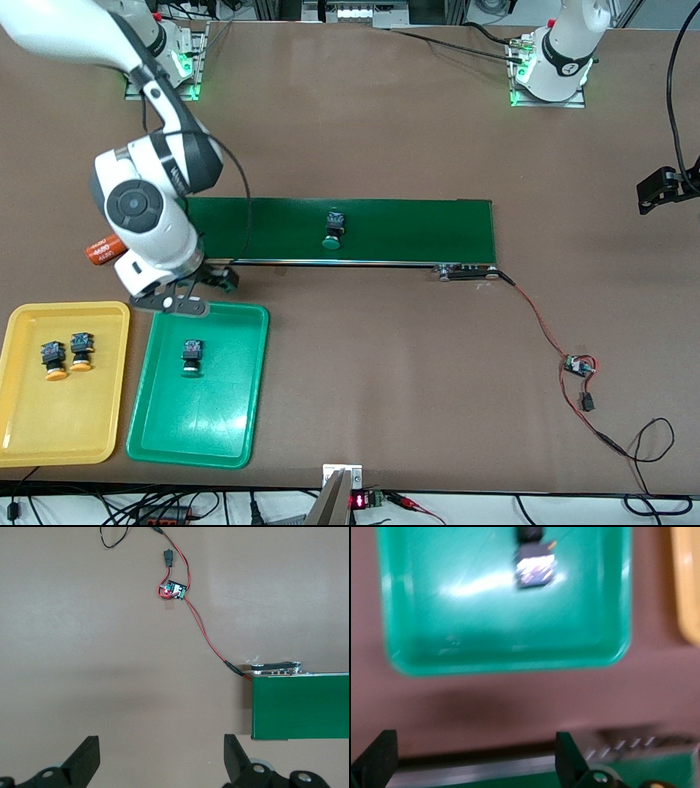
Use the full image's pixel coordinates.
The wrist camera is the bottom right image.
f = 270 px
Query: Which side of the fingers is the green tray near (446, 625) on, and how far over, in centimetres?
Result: 4.3 centimetres left, more or less.
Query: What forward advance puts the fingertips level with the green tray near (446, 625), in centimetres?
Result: Something like 13.9 centimetres.
